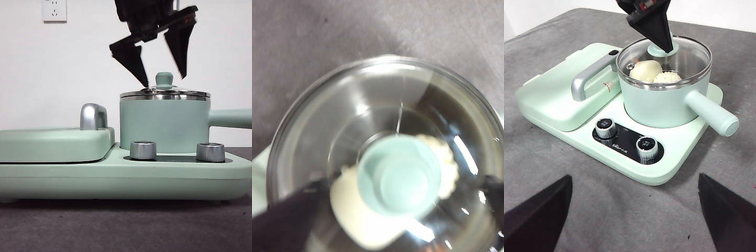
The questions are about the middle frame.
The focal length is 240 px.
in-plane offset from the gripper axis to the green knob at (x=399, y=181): 0.2 in to the left; 0.3 in up
